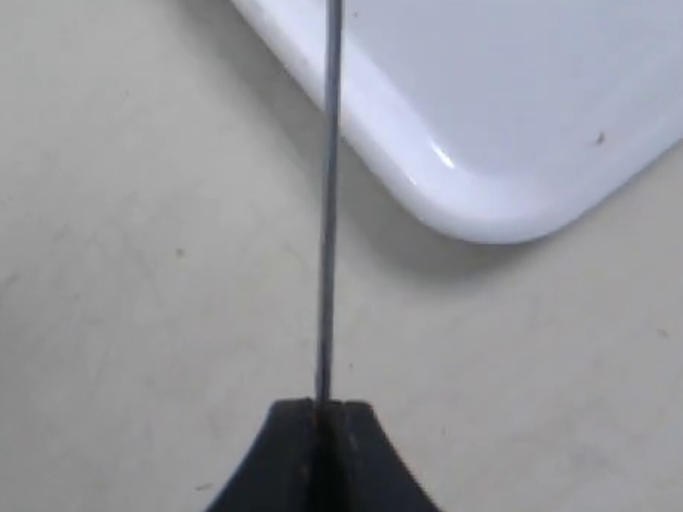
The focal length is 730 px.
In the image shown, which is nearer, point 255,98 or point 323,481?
point 323,481

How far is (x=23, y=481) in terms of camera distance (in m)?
0.21

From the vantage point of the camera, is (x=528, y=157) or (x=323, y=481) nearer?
(x=323, y=481)

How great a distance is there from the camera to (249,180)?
205mm

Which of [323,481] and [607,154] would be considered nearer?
[323,481]

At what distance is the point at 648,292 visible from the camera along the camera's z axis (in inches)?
7.23

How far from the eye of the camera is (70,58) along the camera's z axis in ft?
0.72

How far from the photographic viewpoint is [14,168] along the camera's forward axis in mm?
219

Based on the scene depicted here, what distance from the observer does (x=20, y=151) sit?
21.9 centimetres

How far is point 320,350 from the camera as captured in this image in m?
0.20

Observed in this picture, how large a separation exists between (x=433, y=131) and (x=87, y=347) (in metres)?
0.12

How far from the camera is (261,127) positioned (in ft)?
0.68

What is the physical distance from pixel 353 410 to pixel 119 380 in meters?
0.12

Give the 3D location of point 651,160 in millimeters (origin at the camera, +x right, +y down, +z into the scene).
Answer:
(75, -23, 182)

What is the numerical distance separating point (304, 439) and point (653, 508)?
0.388ft

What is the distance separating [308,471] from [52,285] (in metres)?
0.15

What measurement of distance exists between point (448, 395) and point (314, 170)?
0.07 m

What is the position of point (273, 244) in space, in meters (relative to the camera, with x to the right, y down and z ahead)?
(-0.019, -0.003, 0.202)

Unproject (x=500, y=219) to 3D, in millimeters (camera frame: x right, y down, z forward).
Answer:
(40, -9, 184)

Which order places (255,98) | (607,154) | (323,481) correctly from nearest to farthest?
(323,481) → (607,154) → (255,98)

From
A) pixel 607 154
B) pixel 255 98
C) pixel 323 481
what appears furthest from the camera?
pixel 255 98

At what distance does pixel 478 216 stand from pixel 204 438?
95 millimetres

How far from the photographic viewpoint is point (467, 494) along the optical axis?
18.7 centimetres
